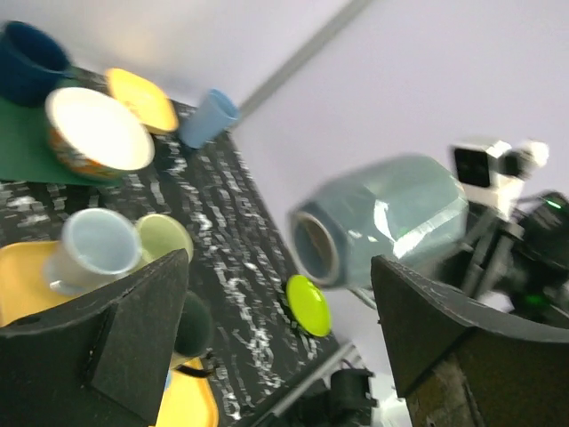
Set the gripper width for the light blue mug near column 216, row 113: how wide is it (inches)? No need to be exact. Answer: 3
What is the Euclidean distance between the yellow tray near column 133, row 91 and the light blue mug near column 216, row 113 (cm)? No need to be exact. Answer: 18
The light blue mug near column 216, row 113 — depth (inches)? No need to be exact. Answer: 29
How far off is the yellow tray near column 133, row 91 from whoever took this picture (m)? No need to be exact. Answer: 0.72
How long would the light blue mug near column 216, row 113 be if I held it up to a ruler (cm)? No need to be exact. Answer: 15
